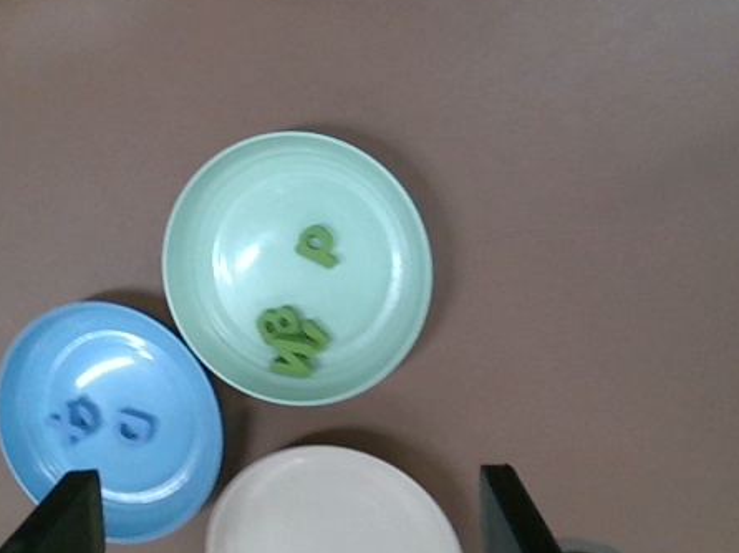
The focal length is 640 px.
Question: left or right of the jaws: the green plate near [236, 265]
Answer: left

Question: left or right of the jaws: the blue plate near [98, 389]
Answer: left

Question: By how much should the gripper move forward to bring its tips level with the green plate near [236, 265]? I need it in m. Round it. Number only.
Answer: 0.33

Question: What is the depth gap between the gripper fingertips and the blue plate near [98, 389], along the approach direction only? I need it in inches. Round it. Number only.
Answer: 14

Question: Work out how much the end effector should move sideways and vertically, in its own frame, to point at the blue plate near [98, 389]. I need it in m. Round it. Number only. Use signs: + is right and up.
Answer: -0.18, -0.10

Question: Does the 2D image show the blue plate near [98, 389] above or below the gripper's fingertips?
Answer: above

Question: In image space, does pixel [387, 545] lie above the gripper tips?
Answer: no

